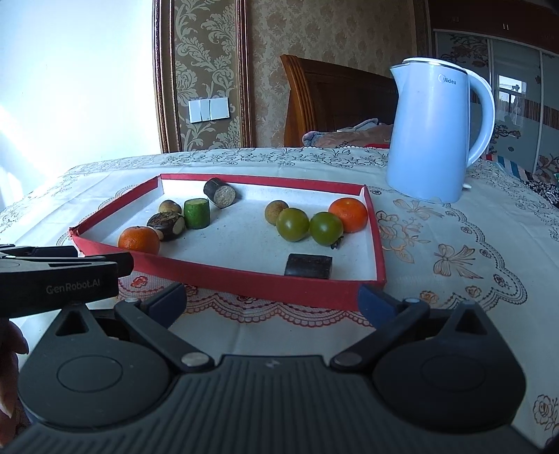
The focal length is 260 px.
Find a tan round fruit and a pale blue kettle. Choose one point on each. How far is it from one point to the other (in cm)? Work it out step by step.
Tan round fruit: at (276, 212), depth ≈ 28.4 cm
Pale blue kettle: at (433, 133), depth ≈ 32.6 cm
Difference across the image ≈ 27.4 cm
Depth difference = 32.6 - 28.4 = 4.2 cm
Distance = √(difference across the image² + depth difference²) = √(27.4² + 4.2²) = 27.7 cm
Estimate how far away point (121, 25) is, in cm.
61.7
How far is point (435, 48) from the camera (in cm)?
236.9
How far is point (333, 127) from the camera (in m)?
1.311
